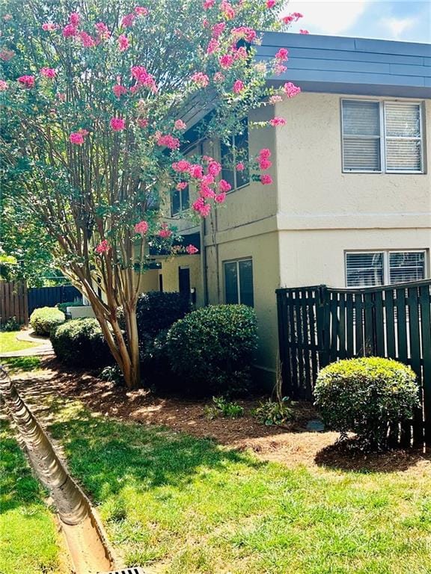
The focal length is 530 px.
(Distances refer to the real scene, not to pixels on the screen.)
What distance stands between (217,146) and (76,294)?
61.3 feet

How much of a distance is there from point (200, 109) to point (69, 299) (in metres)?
20.6

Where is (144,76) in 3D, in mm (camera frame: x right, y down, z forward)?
(-1031, -3070, 7785)

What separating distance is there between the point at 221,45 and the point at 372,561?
7730mm

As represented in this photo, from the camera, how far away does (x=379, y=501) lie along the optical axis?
4.38m

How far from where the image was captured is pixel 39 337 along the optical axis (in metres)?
21.2

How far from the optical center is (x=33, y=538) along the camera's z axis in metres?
4.04

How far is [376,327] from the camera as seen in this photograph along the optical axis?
22.7 feet

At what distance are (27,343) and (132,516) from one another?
1604 centimetres

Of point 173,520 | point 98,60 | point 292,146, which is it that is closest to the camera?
point 173,520

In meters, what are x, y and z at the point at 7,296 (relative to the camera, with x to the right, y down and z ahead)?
(-9.76, 0.44, 25.09)

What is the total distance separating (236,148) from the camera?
1074cm

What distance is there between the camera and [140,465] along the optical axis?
576cm

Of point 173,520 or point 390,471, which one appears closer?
point 173,520

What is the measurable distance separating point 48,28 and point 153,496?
7101 mm

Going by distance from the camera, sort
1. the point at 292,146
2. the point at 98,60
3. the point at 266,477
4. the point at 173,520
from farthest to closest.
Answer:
the point at 292,146
the point at 98,60
the point at 266,477
the point at 173,520

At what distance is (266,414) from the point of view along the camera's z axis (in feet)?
25.0

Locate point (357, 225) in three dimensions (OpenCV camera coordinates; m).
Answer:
(2.59, -1.13, 9.75)

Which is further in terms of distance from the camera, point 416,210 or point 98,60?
point 416,210

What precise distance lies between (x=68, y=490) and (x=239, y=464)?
180 centimetres

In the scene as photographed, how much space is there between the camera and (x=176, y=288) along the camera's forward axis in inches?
622

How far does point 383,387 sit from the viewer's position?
5.67 m

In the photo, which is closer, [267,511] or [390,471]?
[267,511]
